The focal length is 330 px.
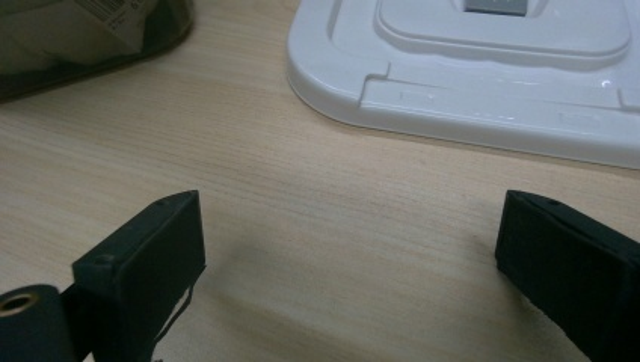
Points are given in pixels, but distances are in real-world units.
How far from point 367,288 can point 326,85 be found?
77 millimetres

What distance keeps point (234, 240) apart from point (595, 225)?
0.314ft

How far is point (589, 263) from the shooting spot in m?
0.06

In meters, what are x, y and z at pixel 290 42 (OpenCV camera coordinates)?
(-0.013, -0.060, 0.143)

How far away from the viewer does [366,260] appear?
0.10m

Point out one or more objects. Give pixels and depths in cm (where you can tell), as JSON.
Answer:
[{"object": "white lid", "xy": [483, 74], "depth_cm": 13.2}, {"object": "clear container", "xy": [91, 38]}]

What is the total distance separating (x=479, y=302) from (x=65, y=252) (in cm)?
13.5

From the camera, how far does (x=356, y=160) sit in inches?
4.81

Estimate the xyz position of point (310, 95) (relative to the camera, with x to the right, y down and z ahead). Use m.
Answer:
(-0.004, -0.035, 0.134)

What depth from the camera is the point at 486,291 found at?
0.10m

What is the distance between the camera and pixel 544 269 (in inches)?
2.89

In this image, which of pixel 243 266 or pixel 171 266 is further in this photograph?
pixel 243 266

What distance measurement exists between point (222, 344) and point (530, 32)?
16.4 centimetres

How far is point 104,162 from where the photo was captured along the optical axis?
130 millimetres

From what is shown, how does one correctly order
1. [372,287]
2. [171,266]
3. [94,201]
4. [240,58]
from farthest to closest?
1. [240,58]
2. [94,201]
3. [372,287]
4. [171,266]

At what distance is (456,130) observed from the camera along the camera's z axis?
0.12 metres

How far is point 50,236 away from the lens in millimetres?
115
